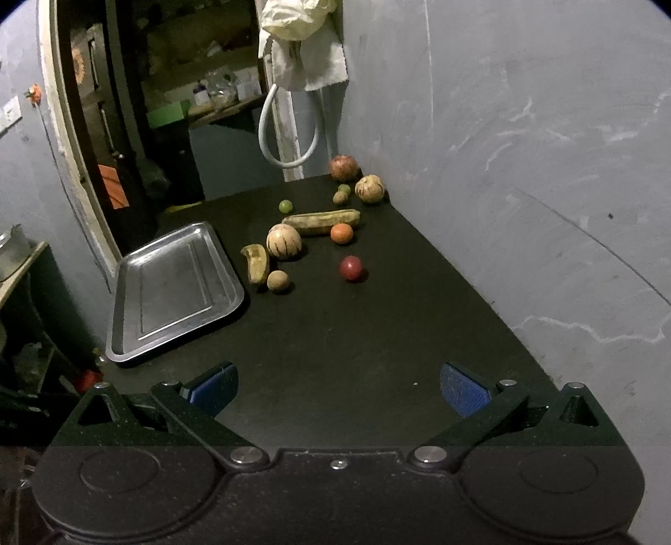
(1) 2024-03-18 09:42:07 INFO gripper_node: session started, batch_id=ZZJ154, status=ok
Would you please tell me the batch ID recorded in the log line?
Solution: The batch ID recorded in the log line is ZZJ154.
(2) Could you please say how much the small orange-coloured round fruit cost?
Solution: I'm sorry, but I can't tell its price from a photo.
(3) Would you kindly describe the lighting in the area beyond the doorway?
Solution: Dim and shadowy.
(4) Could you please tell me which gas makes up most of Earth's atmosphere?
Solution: Nitrogen makes up most of Earth's atmosphere, at about 78 percent.
(5) Guess how far the grey wall seen at [524, 168] is from the lens.
Solution: 0.24 meters
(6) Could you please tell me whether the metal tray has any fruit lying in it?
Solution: No, the metal tray is empty.
